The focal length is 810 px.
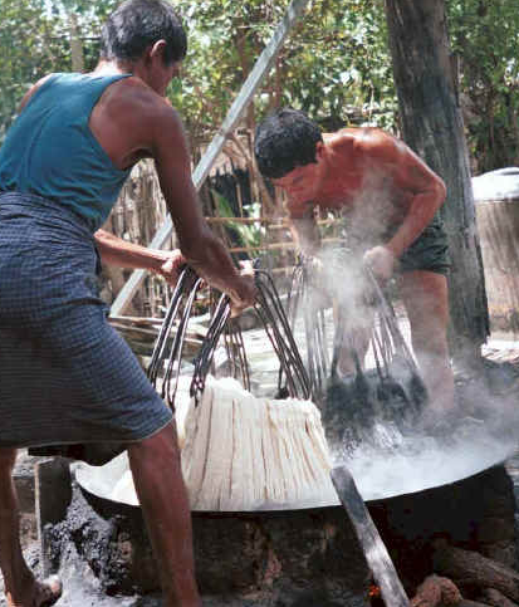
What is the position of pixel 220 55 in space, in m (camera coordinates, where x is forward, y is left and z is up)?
(9.92, 0.47, 3.00)

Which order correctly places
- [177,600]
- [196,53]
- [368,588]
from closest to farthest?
[177,600], [368,588], [196,53]

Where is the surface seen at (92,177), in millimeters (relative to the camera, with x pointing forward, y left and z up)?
(2307, 474, 356)

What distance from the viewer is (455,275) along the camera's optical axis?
5.89 metres

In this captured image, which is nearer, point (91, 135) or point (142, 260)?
point (91, 135)

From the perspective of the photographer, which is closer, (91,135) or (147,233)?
(91,135)

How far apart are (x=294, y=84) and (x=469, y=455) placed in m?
7.88

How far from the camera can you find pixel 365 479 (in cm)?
328

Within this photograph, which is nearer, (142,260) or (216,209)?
(142,260)

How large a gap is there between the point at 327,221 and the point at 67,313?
8.99 metres

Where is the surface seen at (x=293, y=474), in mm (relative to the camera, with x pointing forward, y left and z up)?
(2713, -113, -572)

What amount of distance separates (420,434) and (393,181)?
55.1 inches

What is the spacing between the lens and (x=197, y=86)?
31.8 ft

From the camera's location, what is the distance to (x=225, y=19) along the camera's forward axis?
9427 mm

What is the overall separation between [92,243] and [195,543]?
102 cm

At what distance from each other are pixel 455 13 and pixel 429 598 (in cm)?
939

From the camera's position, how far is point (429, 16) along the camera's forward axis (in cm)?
556

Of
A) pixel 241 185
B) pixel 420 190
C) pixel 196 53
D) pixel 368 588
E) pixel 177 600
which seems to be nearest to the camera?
pixel 177 600

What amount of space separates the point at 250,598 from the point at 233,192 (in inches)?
420

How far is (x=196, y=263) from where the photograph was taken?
8.09 ft

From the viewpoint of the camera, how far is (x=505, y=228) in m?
7.68

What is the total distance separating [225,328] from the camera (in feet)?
10.2

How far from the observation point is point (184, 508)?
2.24 meters
